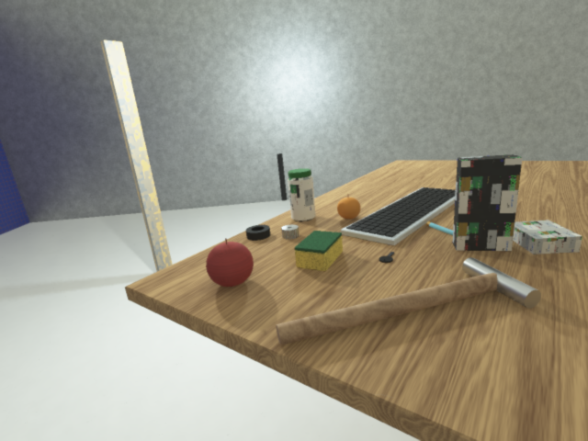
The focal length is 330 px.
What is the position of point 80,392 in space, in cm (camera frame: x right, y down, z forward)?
(-80.4, 64.8, 124.7)

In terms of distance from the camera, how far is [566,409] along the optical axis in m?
0.292

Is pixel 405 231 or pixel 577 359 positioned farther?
pixel 405 231

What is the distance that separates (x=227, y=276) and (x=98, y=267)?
2.281 m

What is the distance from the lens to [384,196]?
103.2 cm

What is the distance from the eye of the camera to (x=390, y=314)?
430mm

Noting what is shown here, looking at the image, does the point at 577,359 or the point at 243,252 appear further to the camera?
the point at 243,252

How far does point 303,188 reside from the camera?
83.3 centimetres

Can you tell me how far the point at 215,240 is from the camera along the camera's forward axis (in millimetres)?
2708

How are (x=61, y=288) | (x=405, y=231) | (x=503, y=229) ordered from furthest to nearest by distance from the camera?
(x=61, y=288), (x=405, y=231), (x=503, y=229)

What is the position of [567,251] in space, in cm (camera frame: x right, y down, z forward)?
(46.7, 5.3, 56.6)

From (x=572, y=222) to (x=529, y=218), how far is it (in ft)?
0.243

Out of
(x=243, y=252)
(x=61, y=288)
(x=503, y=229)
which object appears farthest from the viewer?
(x=61, y=288)

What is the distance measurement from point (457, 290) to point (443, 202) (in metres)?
0.456

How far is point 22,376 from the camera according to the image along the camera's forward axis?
136.4 centimetres

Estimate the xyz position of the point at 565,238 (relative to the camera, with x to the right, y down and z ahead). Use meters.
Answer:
(0.458, 0.030, 0.559)

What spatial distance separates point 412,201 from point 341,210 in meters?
0.212

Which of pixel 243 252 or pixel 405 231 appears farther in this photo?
pixel 405 231

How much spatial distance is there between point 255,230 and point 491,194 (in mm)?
497

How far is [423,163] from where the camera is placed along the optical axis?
1496 mm

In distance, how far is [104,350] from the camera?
1475 millimetres

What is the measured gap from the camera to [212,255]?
539mm

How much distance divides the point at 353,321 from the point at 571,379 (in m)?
0.219
